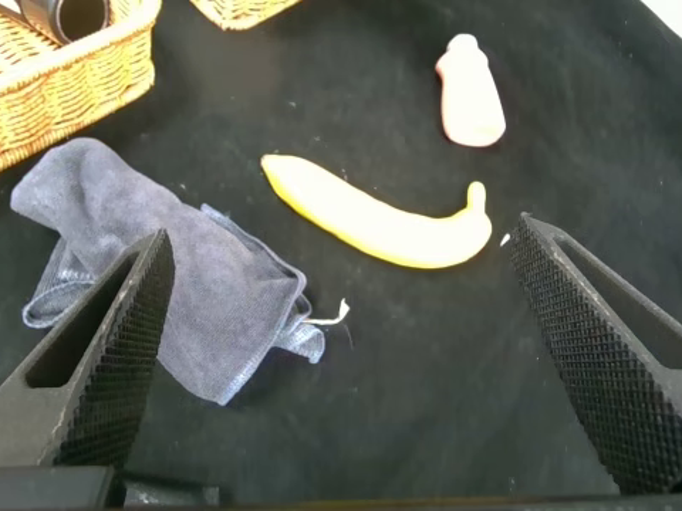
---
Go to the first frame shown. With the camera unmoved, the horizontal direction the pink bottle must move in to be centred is left.
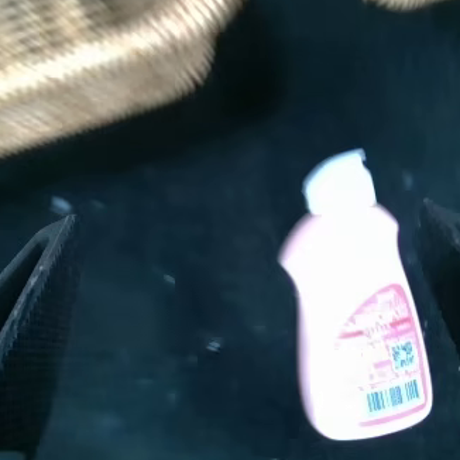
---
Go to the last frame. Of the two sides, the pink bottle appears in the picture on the right.
